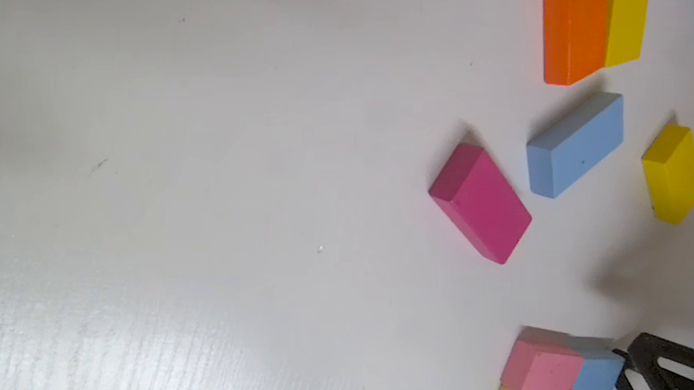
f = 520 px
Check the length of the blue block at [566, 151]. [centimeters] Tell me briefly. around 6.5 cm
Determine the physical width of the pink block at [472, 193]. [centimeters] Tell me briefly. Just about 3.3 cm.
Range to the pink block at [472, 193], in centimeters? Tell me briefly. Maybe 24.2 cm.
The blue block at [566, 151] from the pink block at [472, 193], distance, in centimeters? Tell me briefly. Straight line: 6.7 cm.
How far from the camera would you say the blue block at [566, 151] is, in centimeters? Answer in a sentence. The depth is 26.9 cm.
